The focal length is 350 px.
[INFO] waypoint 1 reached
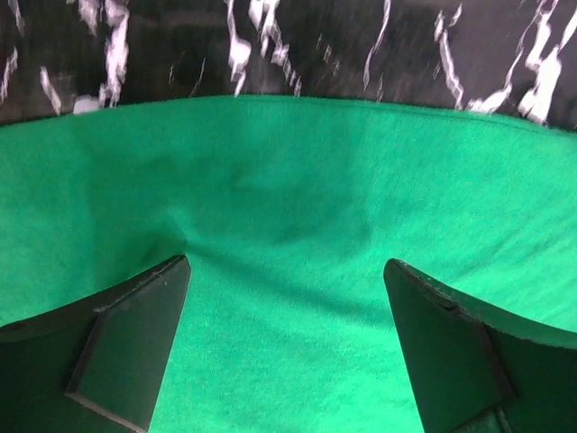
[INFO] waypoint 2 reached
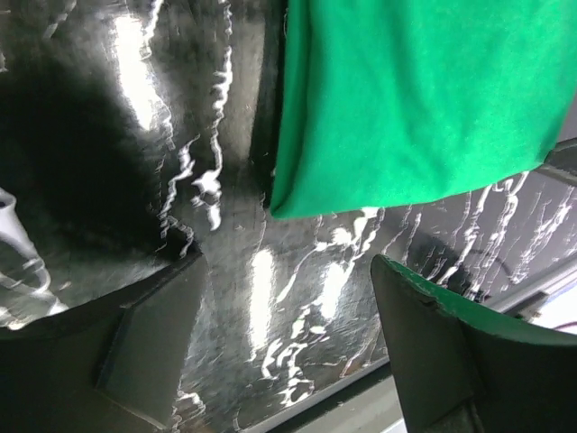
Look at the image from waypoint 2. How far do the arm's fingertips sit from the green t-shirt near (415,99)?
87 mm
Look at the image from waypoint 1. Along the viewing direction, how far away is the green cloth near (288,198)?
151 mm
